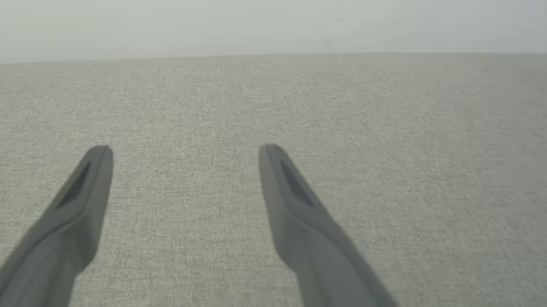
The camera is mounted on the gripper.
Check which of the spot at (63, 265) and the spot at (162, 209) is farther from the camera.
the spot at (162, 209)

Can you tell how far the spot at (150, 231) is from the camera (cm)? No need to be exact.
22 cm

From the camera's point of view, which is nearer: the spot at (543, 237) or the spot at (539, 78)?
the spot at (543, 237)

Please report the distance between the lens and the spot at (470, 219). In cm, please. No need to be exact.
26 cm

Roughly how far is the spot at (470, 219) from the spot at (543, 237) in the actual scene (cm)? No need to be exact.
4 cm

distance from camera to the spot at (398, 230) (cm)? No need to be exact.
24 cm

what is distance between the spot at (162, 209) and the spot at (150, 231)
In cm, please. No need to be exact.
2 cm

